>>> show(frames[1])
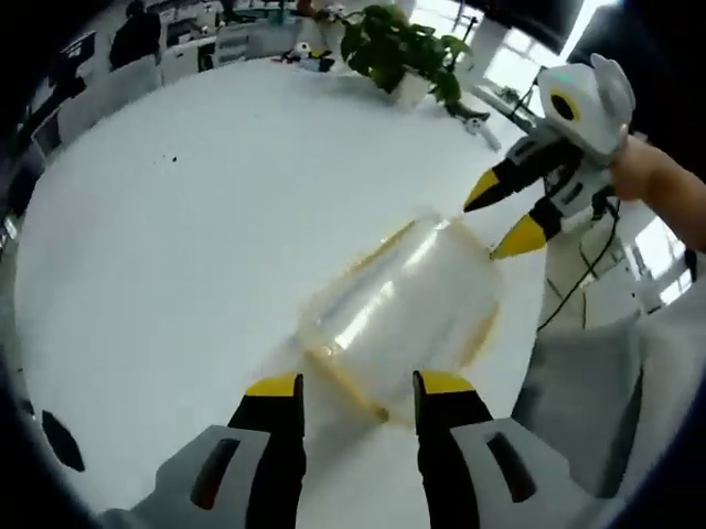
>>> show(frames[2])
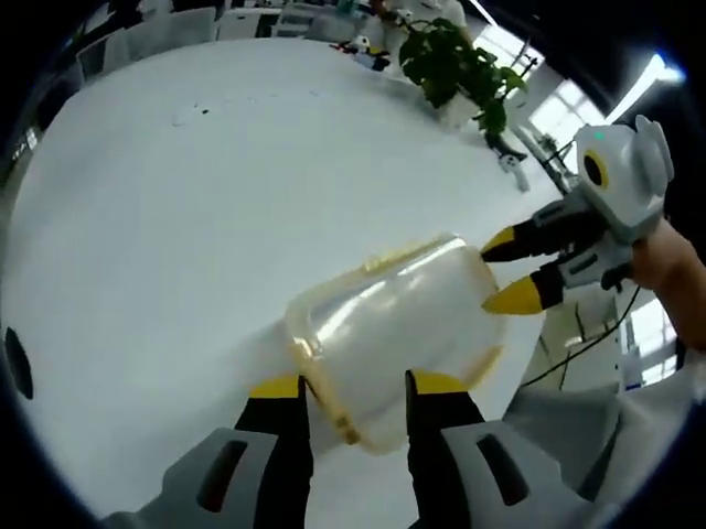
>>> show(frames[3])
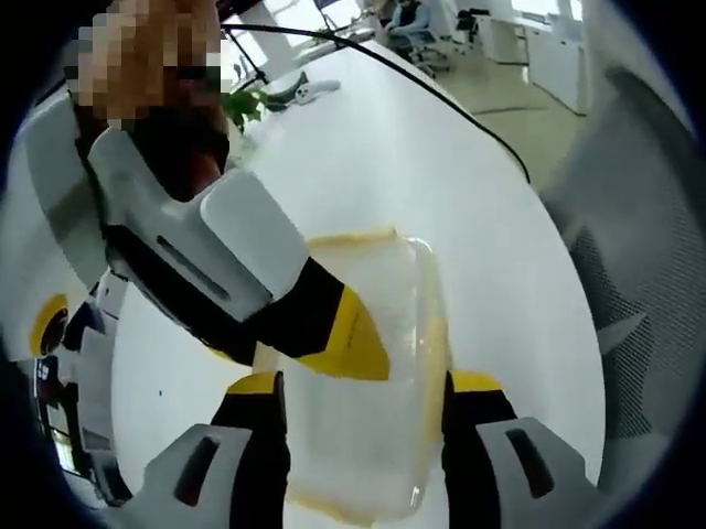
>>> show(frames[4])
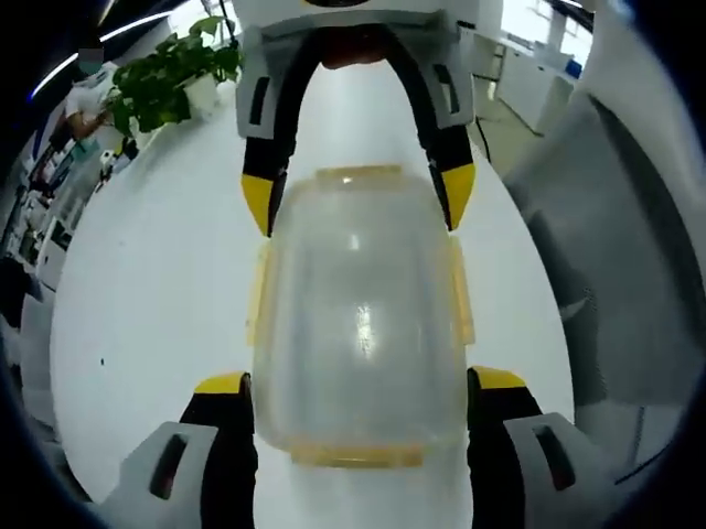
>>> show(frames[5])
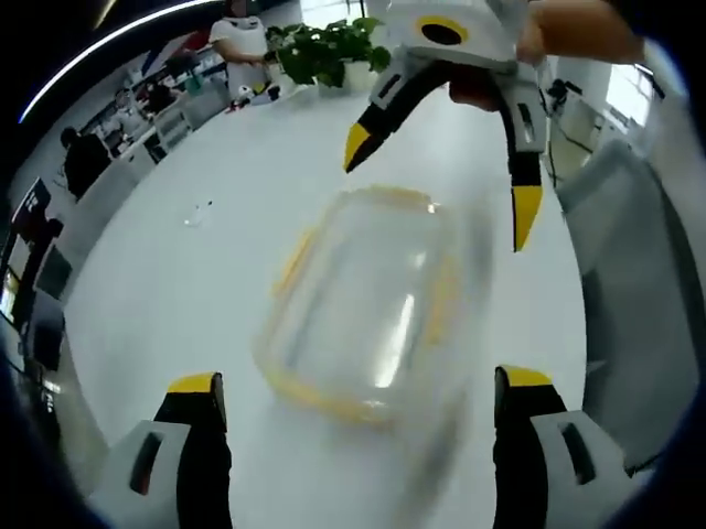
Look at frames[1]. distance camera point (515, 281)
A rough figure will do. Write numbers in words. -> Twelve inches
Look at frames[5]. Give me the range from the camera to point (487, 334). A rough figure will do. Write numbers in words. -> Eight inches
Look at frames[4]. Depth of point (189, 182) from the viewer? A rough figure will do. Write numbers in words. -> Eleven inches
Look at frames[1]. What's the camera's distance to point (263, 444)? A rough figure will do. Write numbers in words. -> Two inches
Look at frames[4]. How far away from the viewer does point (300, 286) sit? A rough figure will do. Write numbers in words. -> Seven inches
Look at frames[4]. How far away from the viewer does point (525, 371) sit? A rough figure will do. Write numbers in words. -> Six inches
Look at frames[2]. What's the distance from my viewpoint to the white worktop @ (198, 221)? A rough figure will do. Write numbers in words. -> Seven inches
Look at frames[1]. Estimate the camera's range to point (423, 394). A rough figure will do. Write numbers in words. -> Three inches
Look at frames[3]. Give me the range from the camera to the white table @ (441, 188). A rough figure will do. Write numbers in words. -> Nine inches
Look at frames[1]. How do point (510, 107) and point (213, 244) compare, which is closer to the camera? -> Point (213, 244)
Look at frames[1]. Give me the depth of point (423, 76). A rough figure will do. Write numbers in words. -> Seventeen inches
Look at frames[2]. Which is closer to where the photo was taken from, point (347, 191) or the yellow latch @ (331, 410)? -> The yellow latch @ (331, 410)
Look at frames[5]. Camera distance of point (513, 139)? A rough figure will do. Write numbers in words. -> Four inches
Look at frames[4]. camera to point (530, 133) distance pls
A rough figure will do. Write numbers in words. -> Sixty-three inches
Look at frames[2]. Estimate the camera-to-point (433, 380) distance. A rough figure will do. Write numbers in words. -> Four inches
